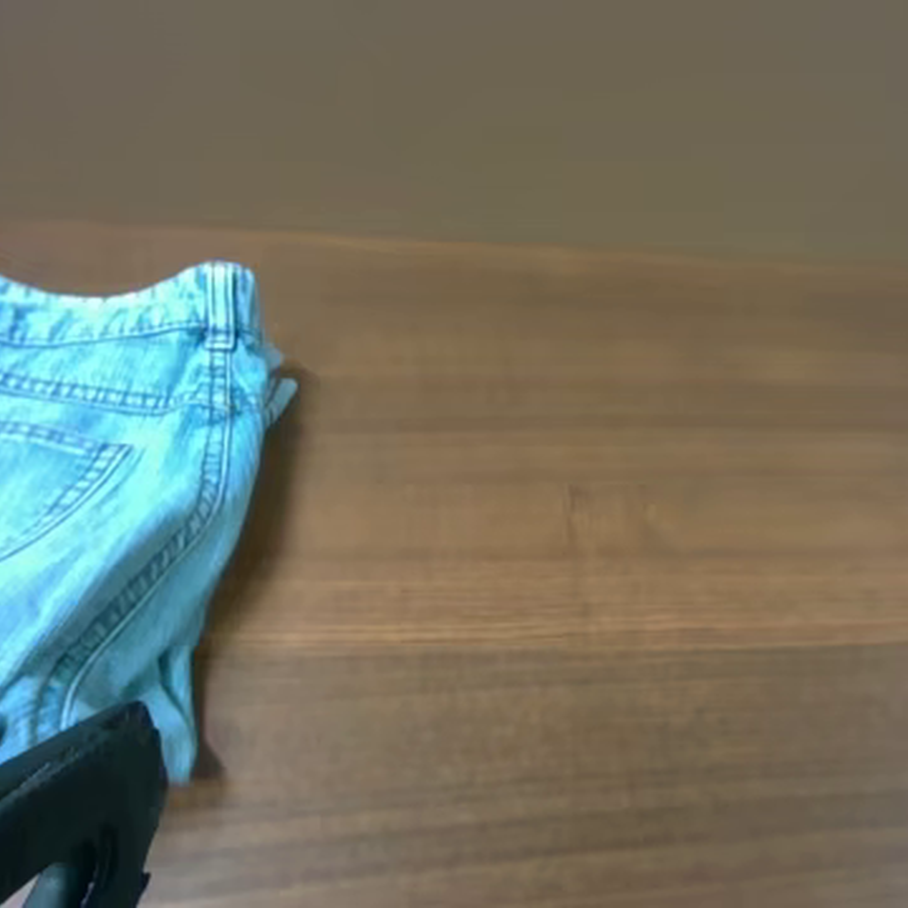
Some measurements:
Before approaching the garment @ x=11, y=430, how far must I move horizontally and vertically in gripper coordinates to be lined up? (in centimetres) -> left 22.8 cm; down 6.5 cm
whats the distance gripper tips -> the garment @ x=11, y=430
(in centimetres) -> around 33.3 cm
